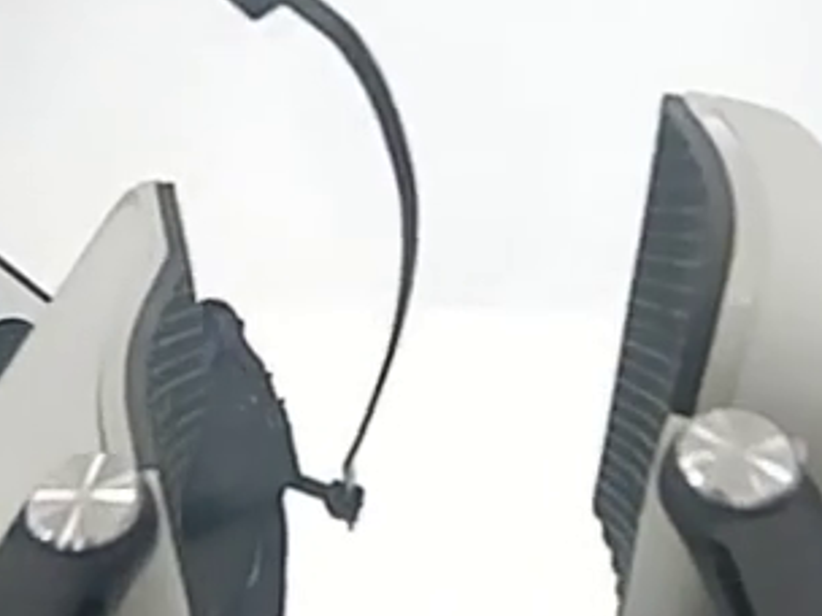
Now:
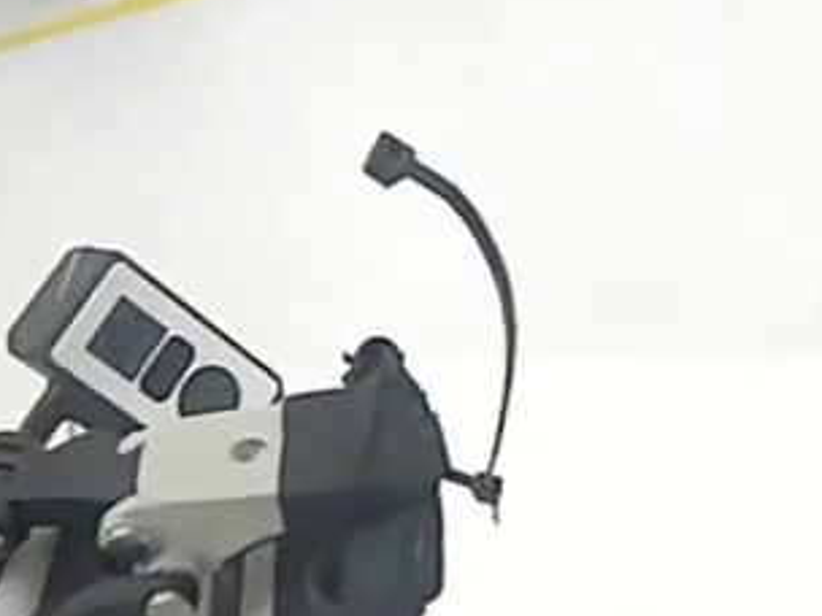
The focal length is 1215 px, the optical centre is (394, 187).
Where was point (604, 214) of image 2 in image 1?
[446, 159]
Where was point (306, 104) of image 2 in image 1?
[148, 30]
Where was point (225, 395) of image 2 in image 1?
[19, 346]
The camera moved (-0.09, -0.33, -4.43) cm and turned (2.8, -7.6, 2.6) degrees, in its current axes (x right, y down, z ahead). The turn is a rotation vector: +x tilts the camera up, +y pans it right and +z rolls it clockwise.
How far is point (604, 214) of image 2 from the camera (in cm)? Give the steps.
Same point in image 1: (446, 159)
Lens distortion: small
With the camera's turn undone = (446, 159) rotated by (-2.8, 7.6, -2.6) degrees = (609, 212)
Disparity in x = 609 − 604 = 5 px, too small to triangulate
Depth by eye ≈ 177.2 cm
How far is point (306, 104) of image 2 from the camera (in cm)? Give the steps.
Same point in image 1: (148, 30)
Lens distortion: small
With the camera's turn undone = (148, 30) rotated by (-2.8, 7.6, -2.6) degrees = (308, 100)
Disparity in y = 100 − 104 = -4 px, too small to triangulate
Depth by eye ≈ 250.0 cm
